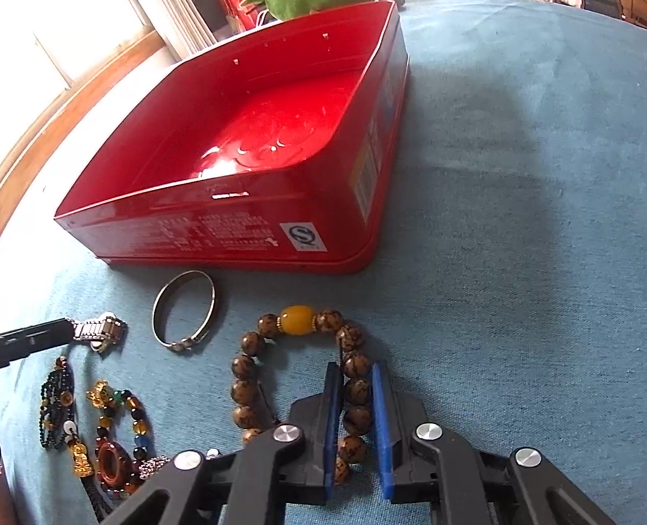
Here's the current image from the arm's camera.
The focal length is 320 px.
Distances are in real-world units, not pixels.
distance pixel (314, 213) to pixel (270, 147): 14cm.
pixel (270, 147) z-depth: 24cm.
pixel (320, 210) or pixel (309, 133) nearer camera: Pixel (320, 210).
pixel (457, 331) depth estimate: 12cm.
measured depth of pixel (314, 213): 12cm.
